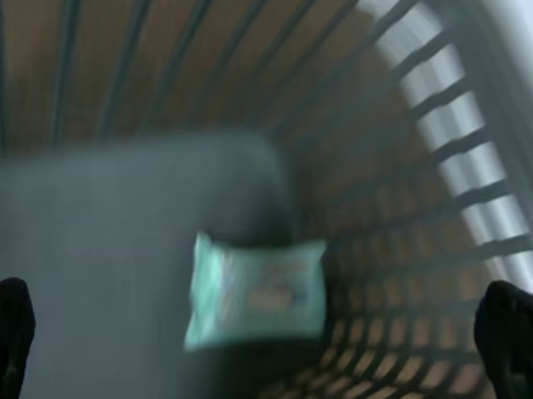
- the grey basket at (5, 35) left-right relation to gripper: left
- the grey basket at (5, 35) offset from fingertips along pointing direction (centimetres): 16.7
